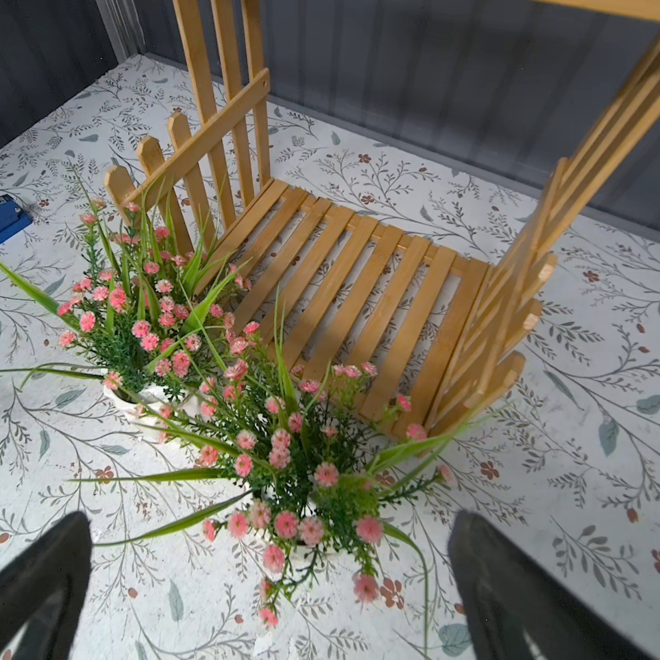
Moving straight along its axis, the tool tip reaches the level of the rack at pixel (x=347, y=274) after 33.0 cm.
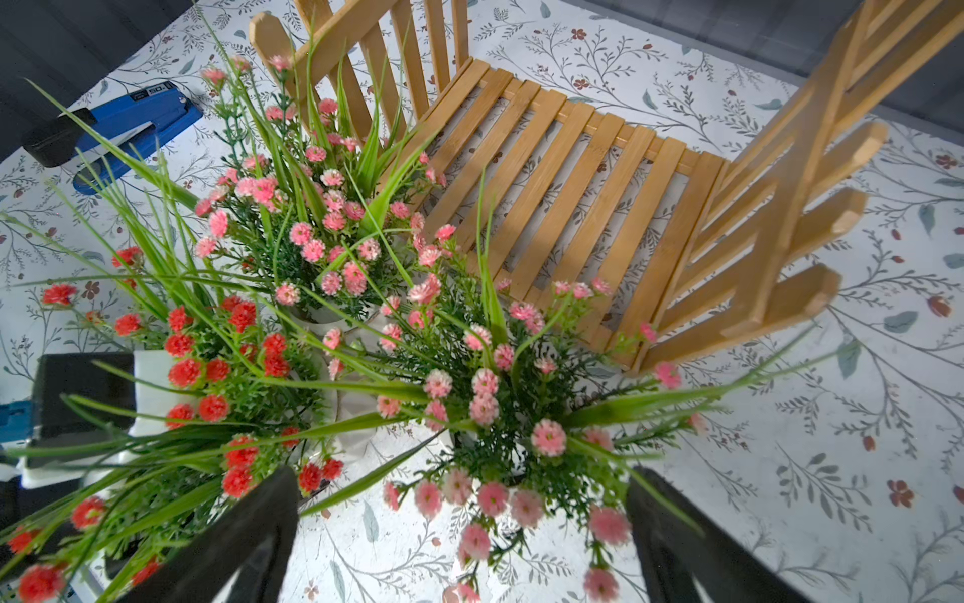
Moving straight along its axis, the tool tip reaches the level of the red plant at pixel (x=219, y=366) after 6.0 cm.
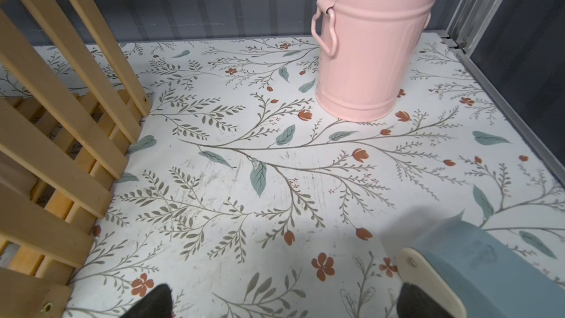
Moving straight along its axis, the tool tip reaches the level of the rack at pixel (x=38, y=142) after 7.1 cm.
